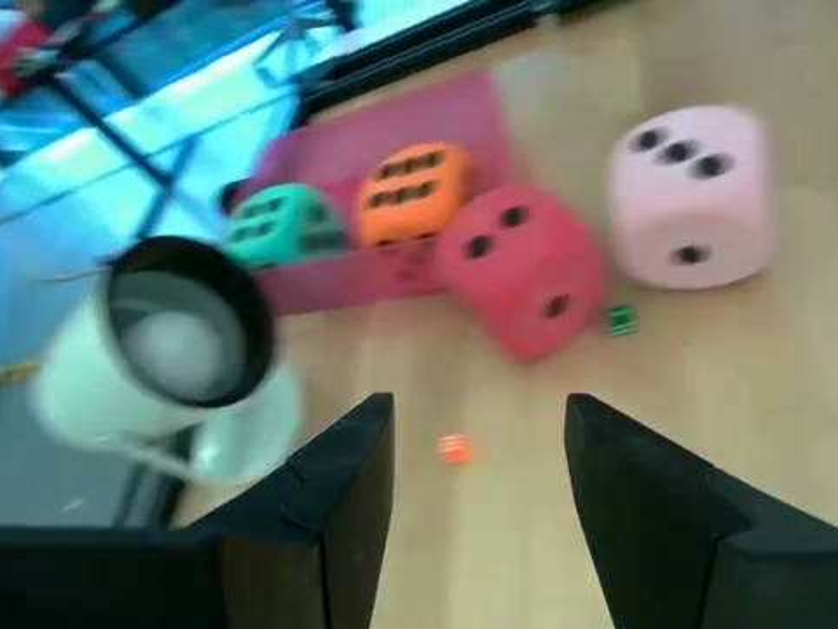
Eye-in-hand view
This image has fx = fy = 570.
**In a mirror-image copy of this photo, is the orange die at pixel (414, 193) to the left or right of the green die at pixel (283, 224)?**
left

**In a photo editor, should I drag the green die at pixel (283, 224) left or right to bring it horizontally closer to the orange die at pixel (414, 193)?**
right

